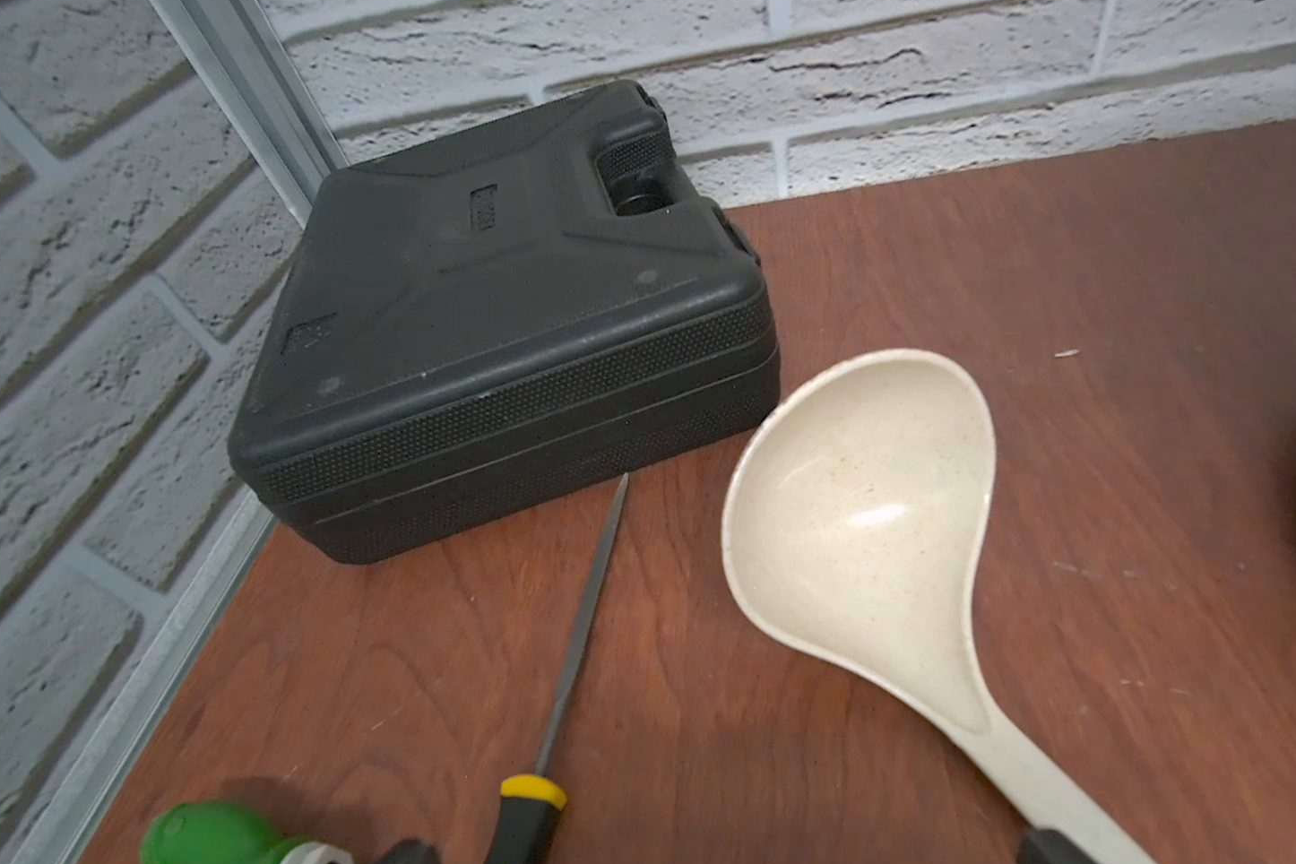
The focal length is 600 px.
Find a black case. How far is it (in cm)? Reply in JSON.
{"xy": [522, 332], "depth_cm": 20.3}
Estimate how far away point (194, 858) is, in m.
0.165
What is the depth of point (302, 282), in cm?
25.0
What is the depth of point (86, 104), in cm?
27.9
